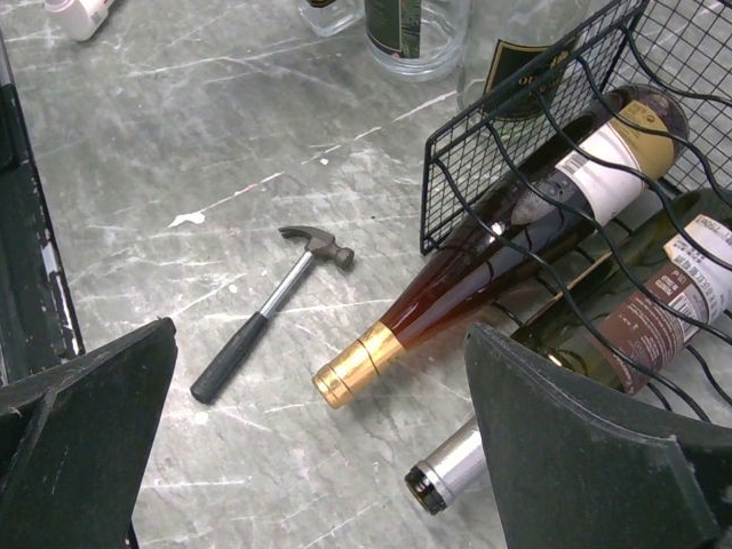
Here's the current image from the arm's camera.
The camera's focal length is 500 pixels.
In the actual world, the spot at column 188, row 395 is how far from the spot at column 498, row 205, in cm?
27.3 cm.
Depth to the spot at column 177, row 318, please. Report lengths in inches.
16.0 in.
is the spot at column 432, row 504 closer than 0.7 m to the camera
Yes.
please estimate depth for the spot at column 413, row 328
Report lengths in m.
0.337 m.
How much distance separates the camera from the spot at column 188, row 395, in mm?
382 mm.
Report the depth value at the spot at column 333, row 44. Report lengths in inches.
19.9 in.
